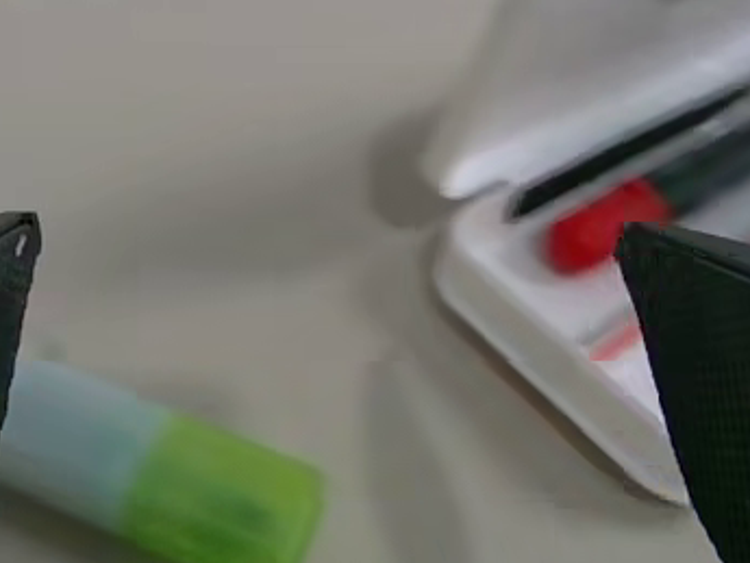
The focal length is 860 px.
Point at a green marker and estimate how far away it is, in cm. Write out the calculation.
Location: (157, 472)
Endpoints: (129, 542), (180, 416)
Apparent span = √((180 − 129)² + (542 − 416)²) = 136 px
Actual span ≈ 2.3 cm
Depth = focal length × actual span / apparent span = 860 × 2.3 / 136 = 14.5 cm
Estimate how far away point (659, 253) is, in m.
0.094
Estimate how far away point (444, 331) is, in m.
0.194
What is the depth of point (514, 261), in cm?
20.3
